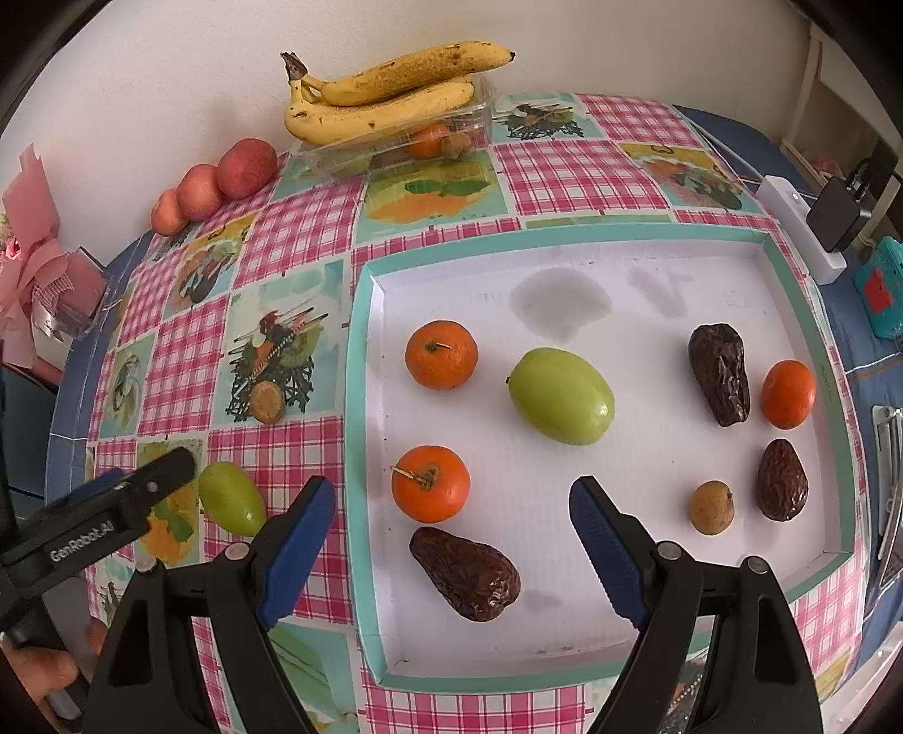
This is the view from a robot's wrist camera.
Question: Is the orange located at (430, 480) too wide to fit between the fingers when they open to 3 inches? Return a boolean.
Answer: False

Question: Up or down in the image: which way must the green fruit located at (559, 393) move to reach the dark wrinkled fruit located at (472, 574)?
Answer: down

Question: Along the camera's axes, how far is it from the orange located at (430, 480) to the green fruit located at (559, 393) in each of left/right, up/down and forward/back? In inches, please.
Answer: 2.2 to the right, 1.4 up and 0.0 back

